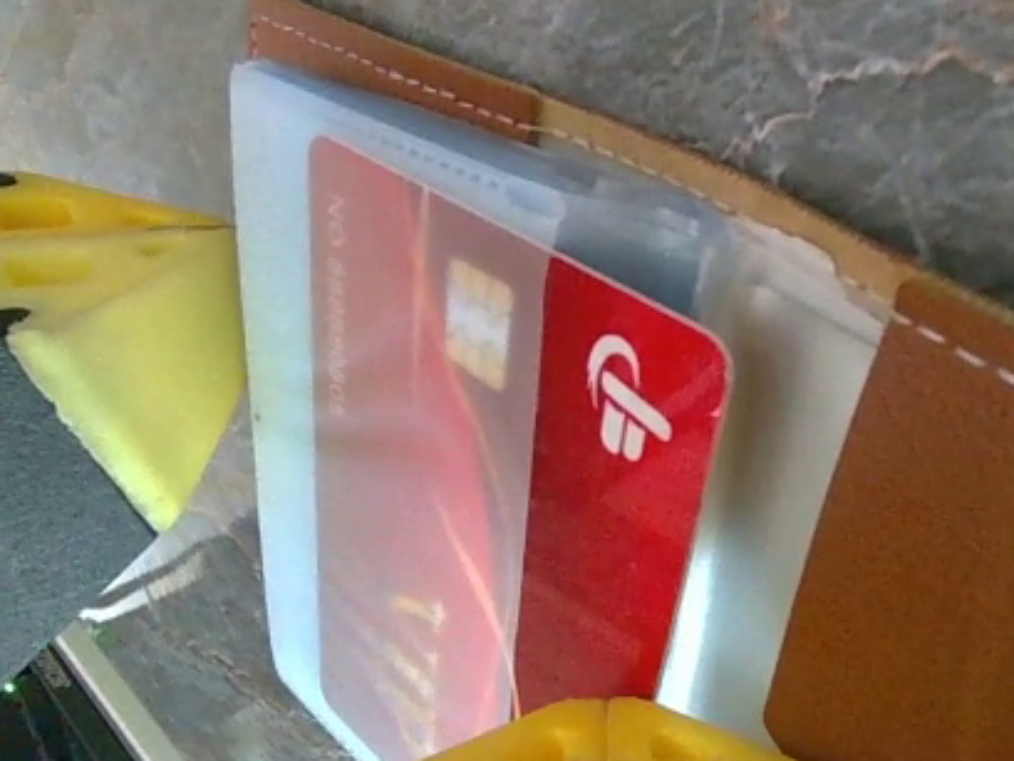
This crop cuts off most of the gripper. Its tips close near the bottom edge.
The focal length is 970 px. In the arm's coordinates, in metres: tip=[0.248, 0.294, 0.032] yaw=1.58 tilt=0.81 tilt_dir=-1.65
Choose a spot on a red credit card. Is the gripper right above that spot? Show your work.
Red credit card: pixel (616, 516)
Going straight down, the gripper lands at: (718, 677)
Gap right in the picture ~ -0.002 m
Gap up in the picture ~ 0.024 m
Picture right, in the arm's axes = (cos(yaw), sin(yaw)) = (cos(1.58), sin(1.58)) = (-0.009, 1.000)
Picture up, in the arm's axes = (-sin(yaw), cos(yaw)) = (-1.000, -0.009)
Move = gap right * picture right + gap up * picture up = -0.002 * (-0.009, 1.000) + 0.024 * (-1.000, -0.009) = (-0.024, -0.002) m
Target = tip + move = (0.248, 0.294) + (-0.024, -0.002) = (0.224, 0.292) m
Length of the move = sqrt((-0.024)**2 + (-0.002)**2) = 0.024 m
Lined up (within 0.02 m)? 0.024 >= 0.02, so no
